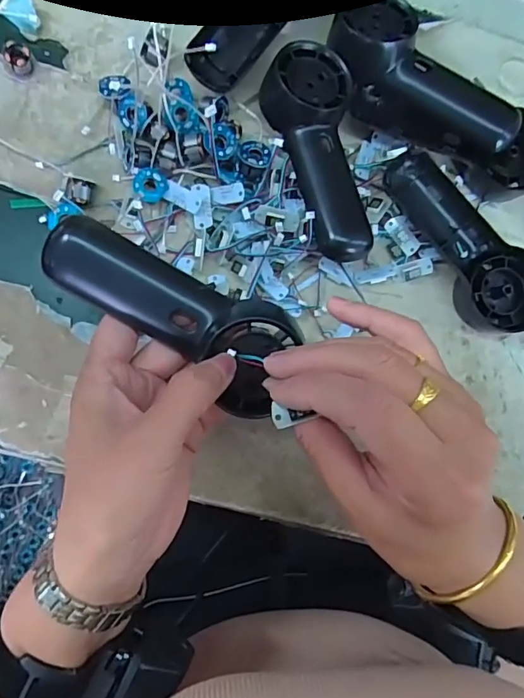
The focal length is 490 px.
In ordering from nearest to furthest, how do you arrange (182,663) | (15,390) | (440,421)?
(440,421)
(182,663)
(15,390)

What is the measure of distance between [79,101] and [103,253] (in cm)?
16.6

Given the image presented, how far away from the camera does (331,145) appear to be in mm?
341

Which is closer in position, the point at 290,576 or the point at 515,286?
the point at 515,286

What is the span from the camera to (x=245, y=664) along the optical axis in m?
0.308

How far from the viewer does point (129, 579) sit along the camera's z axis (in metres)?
0.245

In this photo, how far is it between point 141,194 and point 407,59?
209 mm

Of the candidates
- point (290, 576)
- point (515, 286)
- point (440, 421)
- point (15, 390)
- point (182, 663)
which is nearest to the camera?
point (440, 421)

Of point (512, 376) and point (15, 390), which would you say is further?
point (512, 376)

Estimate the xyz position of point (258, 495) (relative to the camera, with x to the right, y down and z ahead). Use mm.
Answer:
(-2, 104, 351)

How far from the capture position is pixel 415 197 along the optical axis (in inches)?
14.14

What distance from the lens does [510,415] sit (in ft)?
1.240

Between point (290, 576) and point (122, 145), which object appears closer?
point (122, 145)

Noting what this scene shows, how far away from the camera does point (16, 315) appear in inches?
13.28

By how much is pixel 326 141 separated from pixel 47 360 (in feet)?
0.799

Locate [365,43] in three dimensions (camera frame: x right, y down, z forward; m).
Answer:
(0.073, -0.214, 0.345)

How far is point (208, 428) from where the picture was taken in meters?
0.338

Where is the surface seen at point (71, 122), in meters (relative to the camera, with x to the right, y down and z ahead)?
(-0.135, -0.160, 0.347)

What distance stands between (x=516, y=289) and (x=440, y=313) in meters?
0.057

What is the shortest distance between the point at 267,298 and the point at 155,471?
0.165m

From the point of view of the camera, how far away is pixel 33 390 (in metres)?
0.334

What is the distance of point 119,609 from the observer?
0.791 feet

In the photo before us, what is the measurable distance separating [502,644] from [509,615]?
1.6 centimetres
